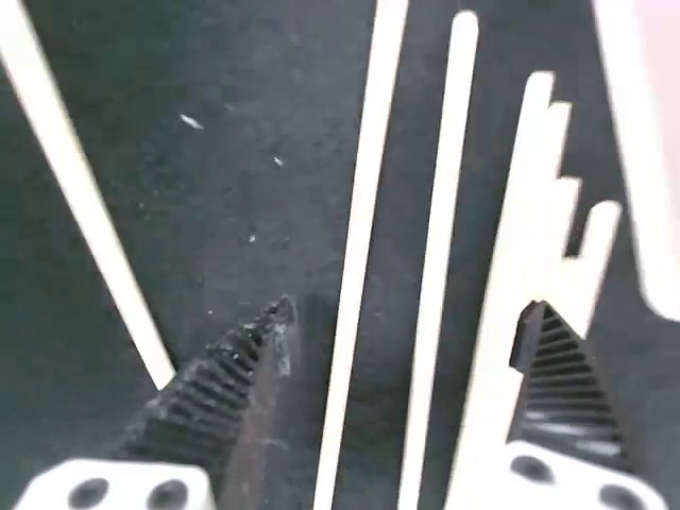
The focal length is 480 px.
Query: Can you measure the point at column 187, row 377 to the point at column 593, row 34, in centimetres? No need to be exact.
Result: 12
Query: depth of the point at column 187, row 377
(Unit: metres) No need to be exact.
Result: 0.10
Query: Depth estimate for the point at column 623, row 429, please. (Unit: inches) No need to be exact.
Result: 3
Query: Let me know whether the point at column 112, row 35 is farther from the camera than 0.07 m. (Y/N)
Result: Y.
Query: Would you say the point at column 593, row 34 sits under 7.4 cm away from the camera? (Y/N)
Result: N.
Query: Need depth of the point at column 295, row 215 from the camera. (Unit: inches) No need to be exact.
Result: 5
